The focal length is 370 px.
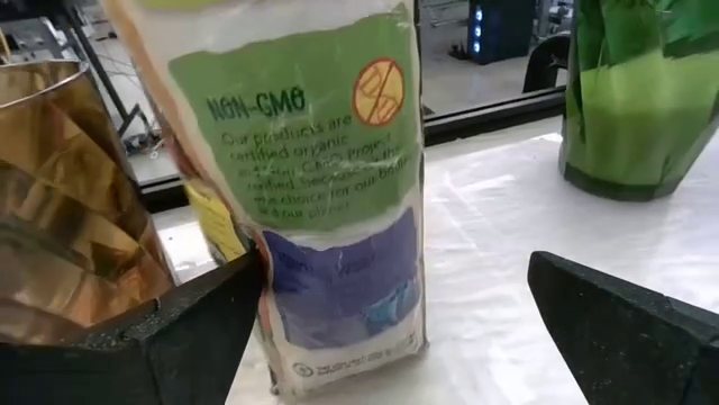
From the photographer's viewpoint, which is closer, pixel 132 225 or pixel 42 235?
pixel 42 235

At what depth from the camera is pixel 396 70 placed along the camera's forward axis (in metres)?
0.073

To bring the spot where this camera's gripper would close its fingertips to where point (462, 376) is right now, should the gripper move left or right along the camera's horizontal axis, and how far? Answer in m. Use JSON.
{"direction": "right", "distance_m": 0.030}

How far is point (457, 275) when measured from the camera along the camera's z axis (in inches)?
7.38

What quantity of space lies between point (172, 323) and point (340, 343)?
0.055 metres

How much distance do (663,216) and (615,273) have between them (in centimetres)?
6.3

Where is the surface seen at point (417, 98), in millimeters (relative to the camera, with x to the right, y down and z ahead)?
(12, -25, 83)

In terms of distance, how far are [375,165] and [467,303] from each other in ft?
0.380

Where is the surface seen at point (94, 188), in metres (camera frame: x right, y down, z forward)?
(-0.096, -0.006, 0.129)

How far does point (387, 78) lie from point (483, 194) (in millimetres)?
185

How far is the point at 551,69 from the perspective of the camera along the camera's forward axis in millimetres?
346

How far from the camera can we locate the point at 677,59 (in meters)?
0.178

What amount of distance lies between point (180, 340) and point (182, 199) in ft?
0.770

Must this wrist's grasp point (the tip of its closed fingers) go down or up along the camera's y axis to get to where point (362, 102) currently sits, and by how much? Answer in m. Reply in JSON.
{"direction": "up", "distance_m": 0.040}

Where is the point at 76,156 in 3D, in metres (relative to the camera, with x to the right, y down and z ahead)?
(-0.097, -0.017, 0.122)

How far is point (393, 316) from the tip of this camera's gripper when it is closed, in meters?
0.015

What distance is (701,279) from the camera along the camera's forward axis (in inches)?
6.62

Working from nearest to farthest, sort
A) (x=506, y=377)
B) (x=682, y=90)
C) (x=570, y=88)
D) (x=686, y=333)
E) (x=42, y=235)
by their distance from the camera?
(x=686, y=333)
(x=42, y=235)
(x=506, y=377)
(x=682, y=90)
(x=570, y=88)

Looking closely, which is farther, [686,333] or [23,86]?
[23,86]

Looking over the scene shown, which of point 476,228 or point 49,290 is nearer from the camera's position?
point 49,290

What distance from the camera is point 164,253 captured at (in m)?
0.176

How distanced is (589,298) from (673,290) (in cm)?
12.5

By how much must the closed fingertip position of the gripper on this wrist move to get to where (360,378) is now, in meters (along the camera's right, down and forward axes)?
(-0.011, 0.052, 0.039)

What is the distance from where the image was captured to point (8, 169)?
0.348 ft

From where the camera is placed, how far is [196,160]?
0.080m

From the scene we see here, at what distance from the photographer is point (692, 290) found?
0.537ft

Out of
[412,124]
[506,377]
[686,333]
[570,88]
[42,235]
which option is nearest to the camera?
[686,333]
